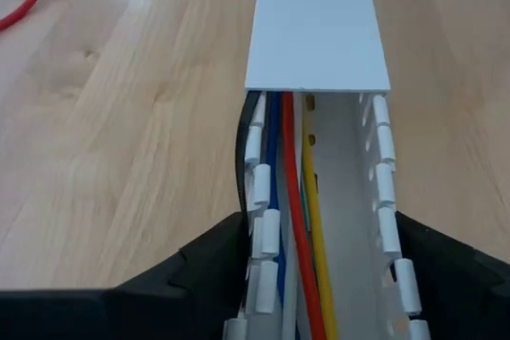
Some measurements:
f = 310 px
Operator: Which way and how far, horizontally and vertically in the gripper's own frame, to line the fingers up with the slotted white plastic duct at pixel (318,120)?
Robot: right 0.4 cm, up 2.5 cm
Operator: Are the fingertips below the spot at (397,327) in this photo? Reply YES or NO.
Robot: NO
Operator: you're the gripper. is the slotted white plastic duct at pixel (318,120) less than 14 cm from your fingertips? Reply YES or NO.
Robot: YES
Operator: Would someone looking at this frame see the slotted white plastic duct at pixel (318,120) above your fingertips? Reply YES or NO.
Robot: YES
